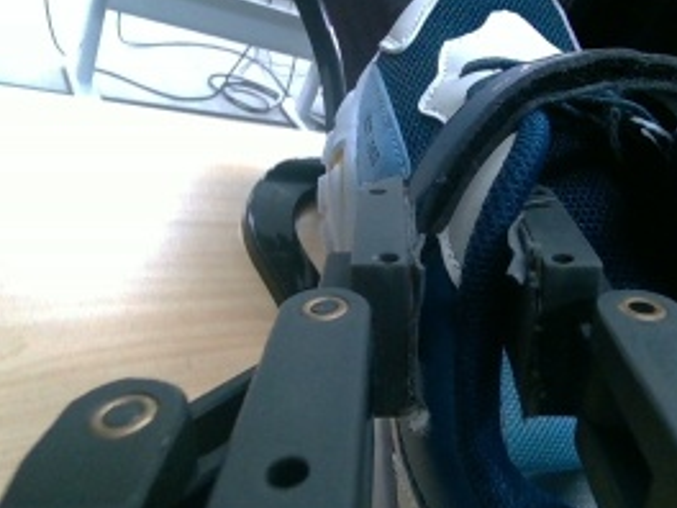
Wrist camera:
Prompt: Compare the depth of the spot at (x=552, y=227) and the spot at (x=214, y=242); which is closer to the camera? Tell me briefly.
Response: the spot at (x=552, y=227)

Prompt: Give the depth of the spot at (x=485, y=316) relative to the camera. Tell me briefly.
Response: Looks like 8.9 cm.

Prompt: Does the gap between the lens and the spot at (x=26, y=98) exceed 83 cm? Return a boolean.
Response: False

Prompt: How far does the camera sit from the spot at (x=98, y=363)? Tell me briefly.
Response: Roughly 30.5 cm from the viewpoint.

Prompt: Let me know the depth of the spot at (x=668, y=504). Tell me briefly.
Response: Roughly 5.3 cm.

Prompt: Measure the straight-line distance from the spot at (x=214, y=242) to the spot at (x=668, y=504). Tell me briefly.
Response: roughly 38.1 cm

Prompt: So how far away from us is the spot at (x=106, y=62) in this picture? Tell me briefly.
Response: Close to 197.4 cm.

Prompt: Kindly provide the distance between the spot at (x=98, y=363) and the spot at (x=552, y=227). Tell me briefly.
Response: Approximately 27.3 cm.

